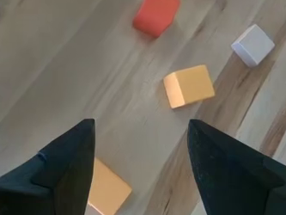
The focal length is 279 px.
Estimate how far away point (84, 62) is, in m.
0.252
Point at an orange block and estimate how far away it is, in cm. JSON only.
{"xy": [105, 187], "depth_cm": 22.0}
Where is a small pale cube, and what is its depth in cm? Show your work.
Position in the image: (253, 44)
Edges: (240, 58), (265, 33)
Apparent size = √((265 - 240)² + (58 - 33)²) = 35 px
Physical size ≈ 3.5 cm
Depth = focal length × physical size / apparent size = 279 × 3.5 / 35 = 27.9 cm
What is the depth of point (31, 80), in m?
0.239
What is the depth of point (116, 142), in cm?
24.4
